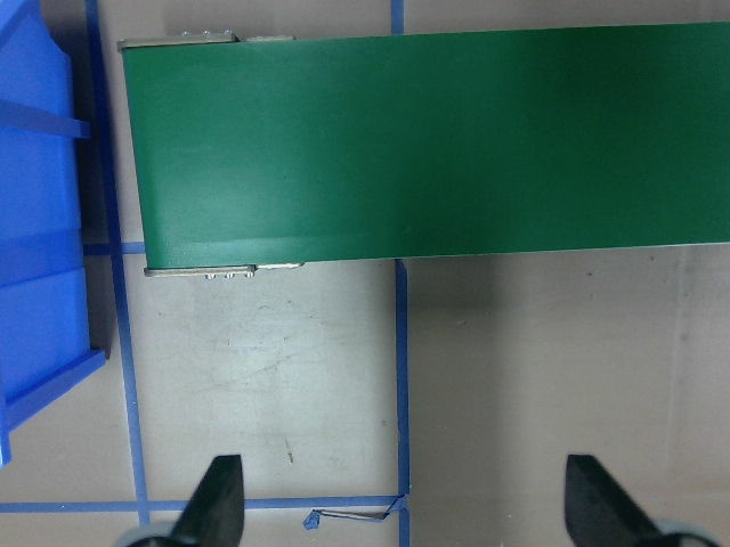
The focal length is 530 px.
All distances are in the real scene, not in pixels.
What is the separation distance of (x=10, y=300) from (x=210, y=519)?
306 mm

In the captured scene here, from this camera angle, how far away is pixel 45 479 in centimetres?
48.2

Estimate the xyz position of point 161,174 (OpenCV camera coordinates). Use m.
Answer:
(-0.144, -0.070, 0.369)

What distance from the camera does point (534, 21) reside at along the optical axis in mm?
417

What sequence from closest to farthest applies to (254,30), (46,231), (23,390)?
(23,390), (46,231), (254,30)

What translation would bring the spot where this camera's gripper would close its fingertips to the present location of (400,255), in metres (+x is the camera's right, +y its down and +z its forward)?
(0.011, -0.072, 0.216)

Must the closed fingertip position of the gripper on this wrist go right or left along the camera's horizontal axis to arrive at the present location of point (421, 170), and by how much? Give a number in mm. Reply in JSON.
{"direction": "right", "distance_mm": 25}

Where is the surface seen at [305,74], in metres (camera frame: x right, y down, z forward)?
(-0.043, -0.137, 0.359)

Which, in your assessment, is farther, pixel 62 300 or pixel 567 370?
pixel 567 370

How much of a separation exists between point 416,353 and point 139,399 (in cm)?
24.9

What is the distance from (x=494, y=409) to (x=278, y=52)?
341mm

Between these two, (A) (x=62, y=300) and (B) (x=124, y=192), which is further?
(B) (x=124, y=192)

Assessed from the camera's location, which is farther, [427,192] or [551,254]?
[551,254]

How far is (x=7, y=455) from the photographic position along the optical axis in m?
0.325

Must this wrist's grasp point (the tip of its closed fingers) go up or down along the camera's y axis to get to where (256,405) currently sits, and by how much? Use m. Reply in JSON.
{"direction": "down", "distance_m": 0.058}

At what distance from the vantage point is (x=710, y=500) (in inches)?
19.16

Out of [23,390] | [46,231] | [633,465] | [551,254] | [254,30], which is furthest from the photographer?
[633,465]

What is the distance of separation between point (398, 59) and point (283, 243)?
148mm

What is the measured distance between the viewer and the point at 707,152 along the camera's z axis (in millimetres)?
365

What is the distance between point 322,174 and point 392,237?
6.6 cm

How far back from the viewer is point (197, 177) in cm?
37.0

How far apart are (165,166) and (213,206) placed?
0.139 feet

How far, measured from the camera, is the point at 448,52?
356mm

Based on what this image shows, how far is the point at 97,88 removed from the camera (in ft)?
1.396

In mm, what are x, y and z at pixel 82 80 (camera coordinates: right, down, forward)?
(-230, -157, 425)

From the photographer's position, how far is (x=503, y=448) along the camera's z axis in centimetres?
47.8

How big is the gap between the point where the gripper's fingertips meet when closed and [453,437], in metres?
0.334
